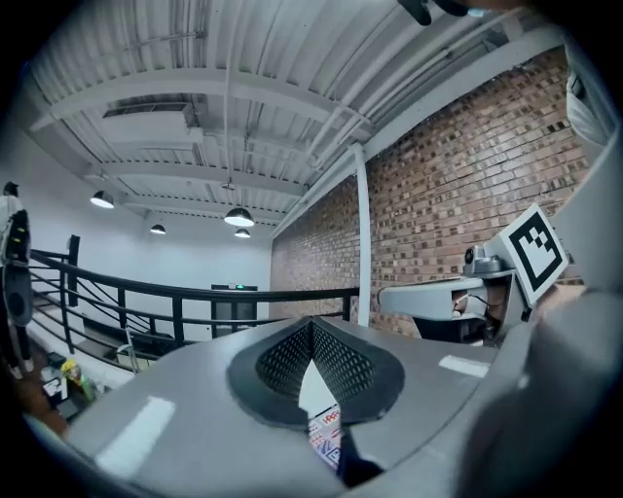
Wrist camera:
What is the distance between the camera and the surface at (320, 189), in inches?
98.0
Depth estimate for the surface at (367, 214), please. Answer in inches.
50.7
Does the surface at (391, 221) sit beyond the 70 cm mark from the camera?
yep
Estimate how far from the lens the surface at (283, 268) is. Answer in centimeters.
431.4
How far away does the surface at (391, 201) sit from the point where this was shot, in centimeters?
119.9
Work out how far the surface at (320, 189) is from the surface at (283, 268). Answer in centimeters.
266.5
